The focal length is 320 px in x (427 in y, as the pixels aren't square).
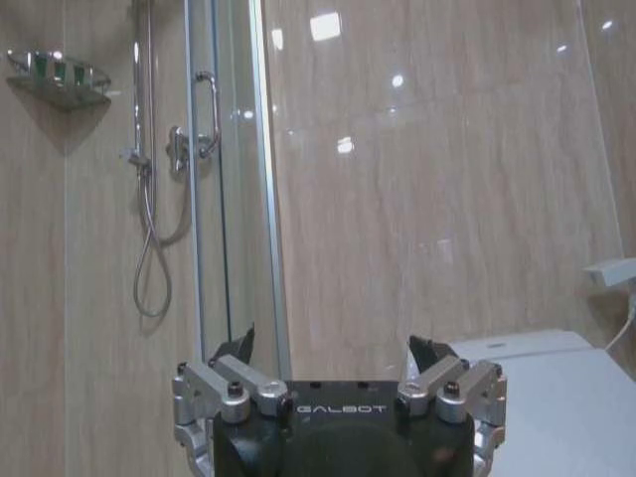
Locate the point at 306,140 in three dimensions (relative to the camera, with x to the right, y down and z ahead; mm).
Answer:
(-56, -270, 1106)

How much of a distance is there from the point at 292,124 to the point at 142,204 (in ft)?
1.763

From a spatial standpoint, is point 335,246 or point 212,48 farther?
point 335,246

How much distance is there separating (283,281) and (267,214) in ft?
0.547

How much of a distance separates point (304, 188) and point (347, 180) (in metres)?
0.144

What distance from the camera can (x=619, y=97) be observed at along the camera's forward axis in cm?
95.0

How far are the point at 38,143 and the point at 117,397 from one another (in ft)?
2.158

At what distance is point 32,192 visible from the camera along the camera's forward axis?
0.998 metres

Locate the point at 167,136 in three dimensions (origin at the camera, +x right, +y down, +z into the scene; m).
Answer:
(-0.517, -0.272, 1.068)

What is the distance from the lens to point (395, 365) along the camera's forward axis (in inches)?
38.54

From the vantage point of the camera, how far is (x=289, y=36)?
1.174 meters

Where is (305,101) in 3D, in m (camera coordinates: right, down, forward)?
(-0.060, -0.376, 1.125)

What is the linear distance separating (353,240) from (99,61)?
3.381ft

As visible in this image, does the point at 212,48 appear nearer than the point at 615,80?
Yes

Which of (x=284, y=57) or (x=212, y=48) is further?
(x=284, y=57)

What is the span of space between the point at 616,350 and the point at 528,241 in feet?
1.013

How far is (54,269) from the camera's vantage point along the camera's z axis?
1.043 metres

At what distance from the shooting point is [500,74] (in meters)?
1.038

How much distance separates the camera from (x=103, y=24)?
3.828 ft

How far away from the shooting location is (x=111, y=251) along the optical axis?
1.070 m

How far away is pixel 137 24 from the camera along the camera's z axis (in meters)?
1.116
